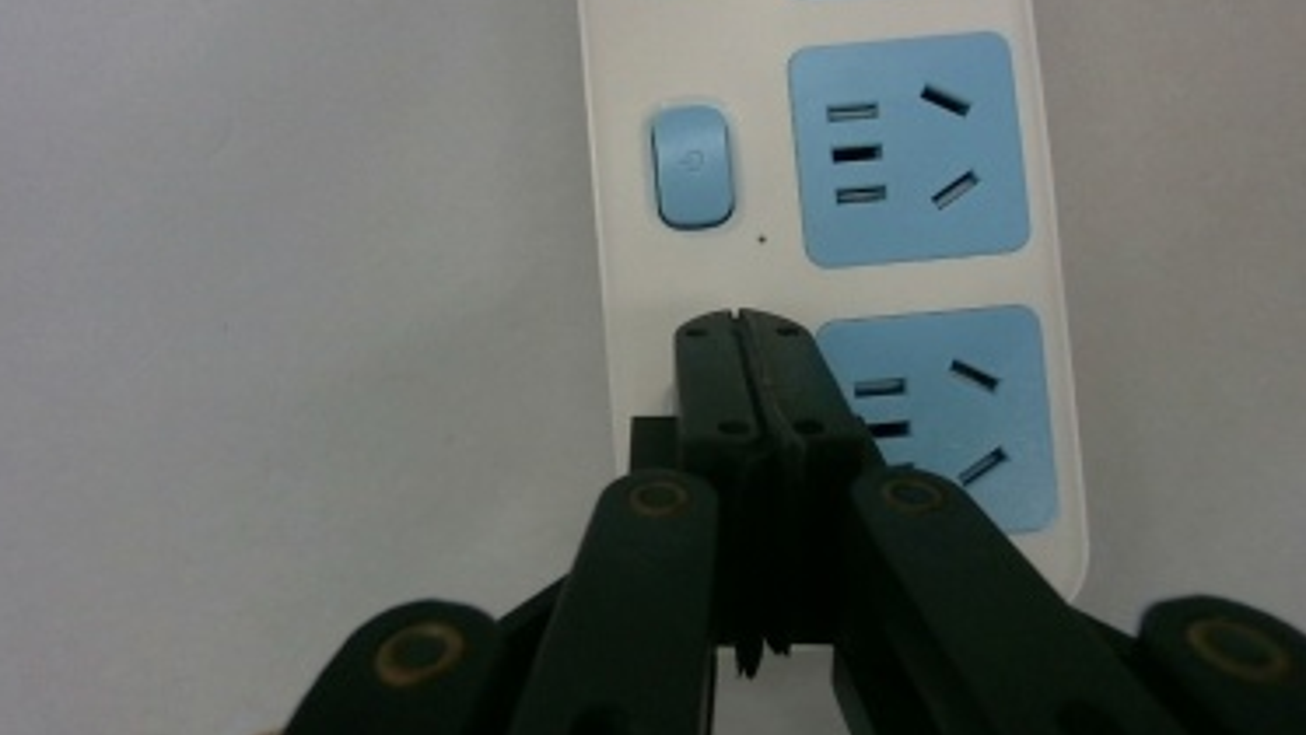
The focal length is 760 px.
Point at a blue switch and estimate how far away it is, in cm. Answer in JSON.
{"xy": [691, 166], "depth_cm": 11.6}
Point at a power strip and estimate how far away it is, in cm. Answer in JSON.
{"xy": [842, 166], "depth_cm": 11.7}
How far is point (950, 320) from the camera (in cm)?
11.6
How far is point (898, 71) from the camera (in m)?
0.12
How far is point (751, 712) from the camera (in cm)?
13.6
